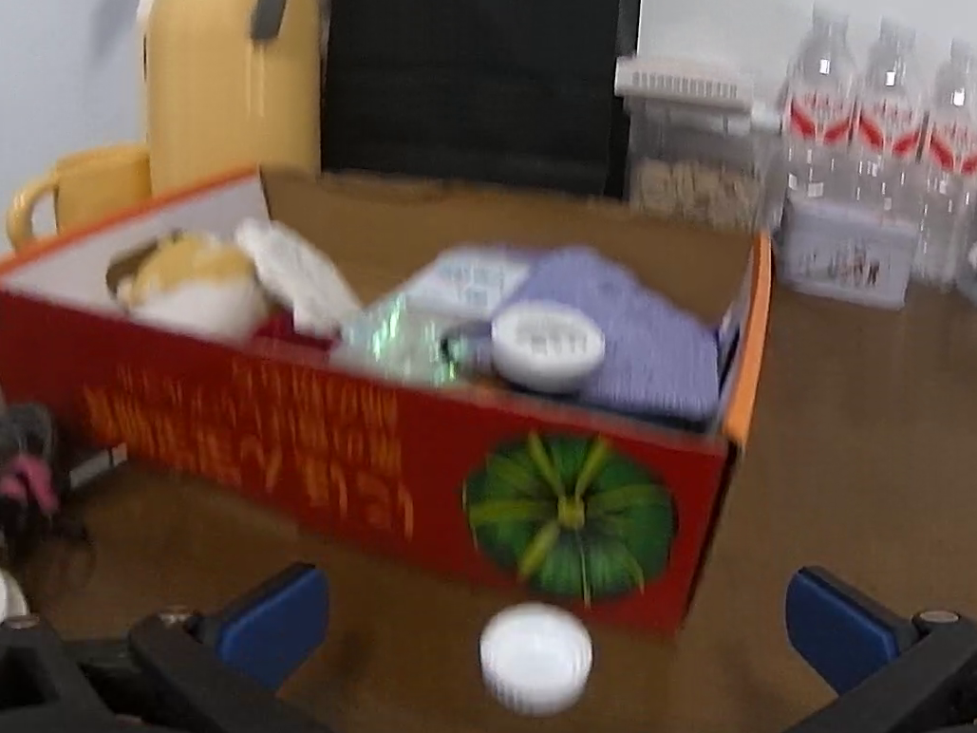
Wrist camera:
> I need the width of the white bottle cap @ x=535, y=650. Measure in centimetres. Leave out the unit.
3.0
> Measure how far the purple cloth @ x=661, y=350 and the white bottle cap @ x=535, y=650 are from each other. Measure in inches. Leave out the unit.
5.5
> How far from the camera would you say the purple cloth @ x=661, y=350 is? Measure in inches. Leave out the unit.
11.1
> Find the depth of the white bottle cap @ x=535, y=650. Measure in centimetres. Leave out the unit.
18.3
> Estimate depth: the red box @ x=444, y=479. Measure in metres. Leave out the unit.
0.194
